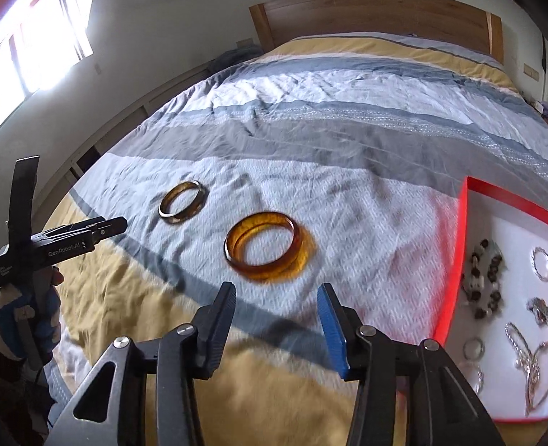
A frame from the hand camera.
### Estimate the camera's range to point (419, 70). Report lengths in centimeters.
~56 centimeters

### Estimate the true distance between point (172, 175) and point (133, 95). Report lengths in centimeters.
~133 centimeters

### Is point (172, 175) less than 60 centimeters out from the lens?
yes

